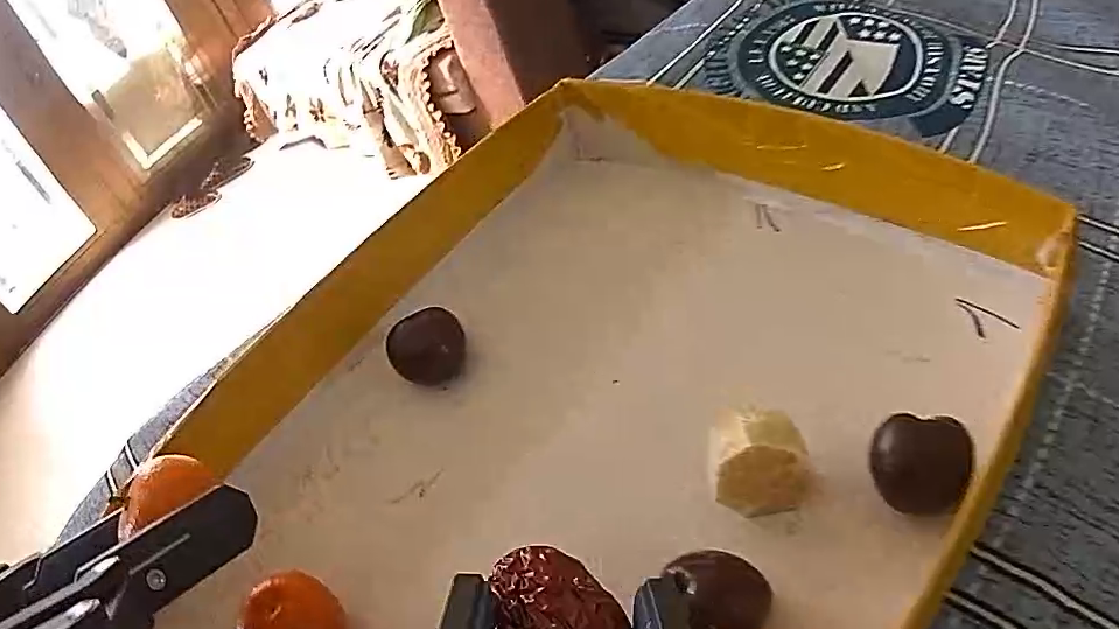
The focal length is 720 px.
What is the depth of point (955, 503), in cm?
17.0
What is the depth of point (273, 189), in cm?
223.5
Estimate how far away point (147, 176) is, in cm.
256.2
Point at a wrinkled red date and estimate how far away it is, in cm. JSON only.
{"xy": [563, 624], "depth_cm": 11.5}
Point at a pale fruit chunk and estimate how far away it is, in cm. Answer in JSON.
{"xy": [756, 461], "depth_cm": 18.2}
